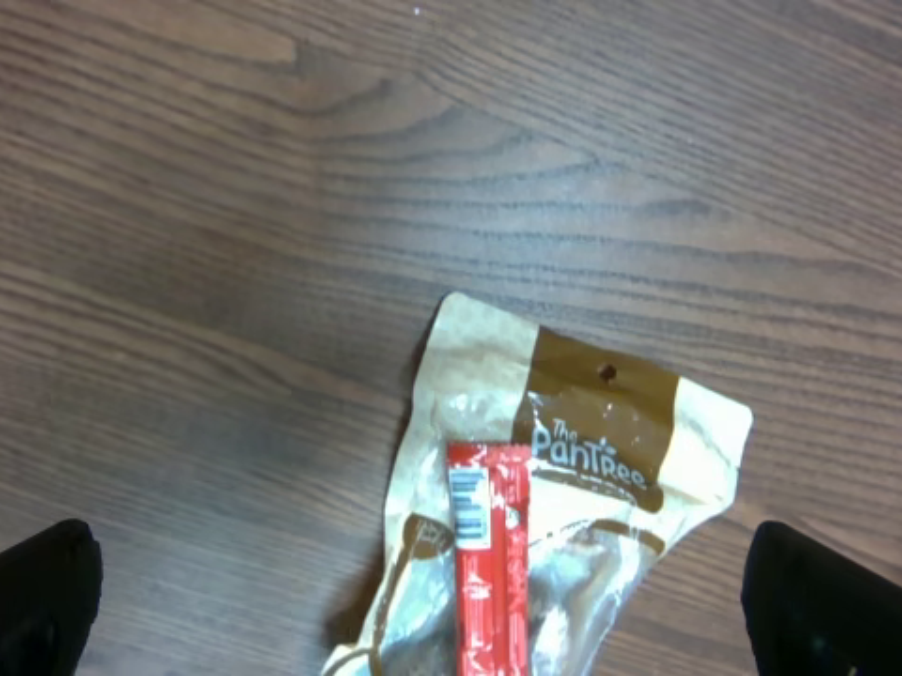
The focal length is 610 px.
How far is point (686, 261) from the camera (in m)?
0.268
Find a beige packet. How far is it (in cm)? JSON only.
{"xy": [634, 434], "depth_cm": 25.9}
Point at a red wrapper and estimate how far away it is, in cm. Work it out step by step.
Pixel: (489, 466)
Edge pixels: (457, 559), (527, 559)
Size in pixels = 527 - 457 = 70 px
Real size ≈ 2.8 cm
Distance = focal length * real size / size in pixels = 610 * 2.8 / 70 = 24.4 cm
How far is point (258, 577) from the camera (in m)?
0.280
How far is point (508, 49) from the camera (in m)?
0.249
